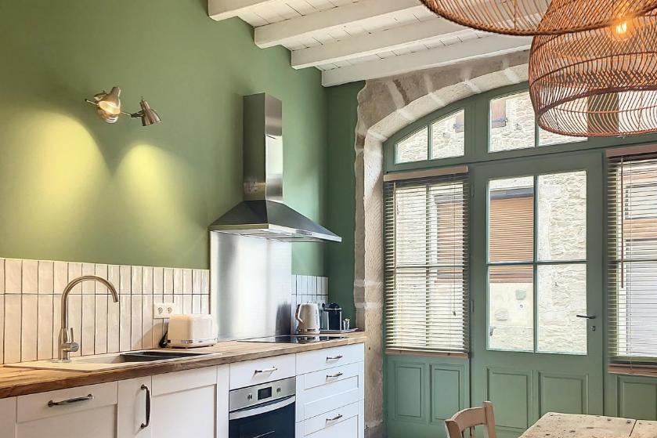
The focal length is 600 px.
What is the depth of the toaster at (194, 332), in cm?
324.4
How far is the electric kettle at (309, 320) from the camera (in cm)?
423.4
